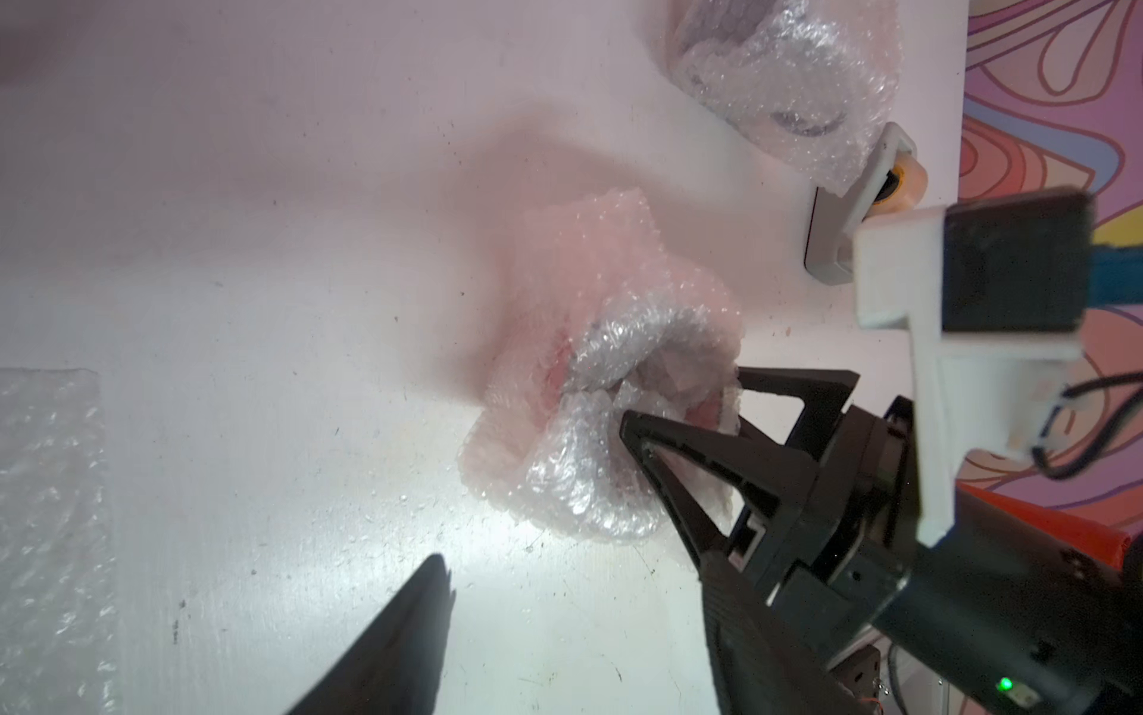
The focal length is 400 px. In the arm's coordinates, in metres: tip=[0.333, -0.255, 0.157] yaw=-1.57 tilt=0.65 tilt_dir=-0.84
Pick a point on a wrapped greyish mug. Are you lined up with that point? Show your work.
Wrapped greyish mug: at (787, 75)
Spot straight below the gripper: (445, 438)
Offset right in the image ≈ 0.171 m
Offset up in the image ≈ 0.186 m
Image right, in the arm's axes = (cos(yaw), sin(yaw)) = (cos(-1.57), sin(-1.57)) = (0.001, -1.000)
Image up, in the arm's axes = (-sin(yaw), cos(yaw)) = (1.000, 0.001)
Move = offset right * image right + offset up * image up = 0.171 * (0.001, -1.000) + 0.186 * (1.000, 0.001) = (0.186, -0.171) m
New position = tip + move = (0.333, -0.255) + (0.186, -0.171) = (0.519, -0.426) m
Distance to move = sqrt(0.186^2 + (-0.171)^2) = 0.253 m
Lined up (within 0.02 m)? 0.253 >= 0.02, so no
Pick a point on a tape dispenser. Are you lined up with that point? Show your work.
Tape dispenser: at (830, 247)
Spot straight below the gripper: (445, 438)
Offset right in the image ≈ 0.307 m
Offset up in the image ≈ 0.118 m
Image right, in the arm's axes = (cos(yaw), sin(yaw)) = (cos(-1.57), sin(-1.57)) = (0.001, -1.000)
Image up, in the arm's axes = (-sin(yaw), cos(yaw)) = (1.000, 0.001)
Move = offset right * image right + offset up * image up = 0.307 * (0.001, -1.000) + 0.118 * (1.000, 0.001) = (0.118, -0.307) m
New position = tip + move = (0.333, -0.255) + (0.118, -0.307) = (0.451, -0.562) m
Distance to move = sqrt(0.118^2 + (-0.307)^2) = 0.329 m
Lined up (within 0.02 m)? 0.329 >= 0.02, so no
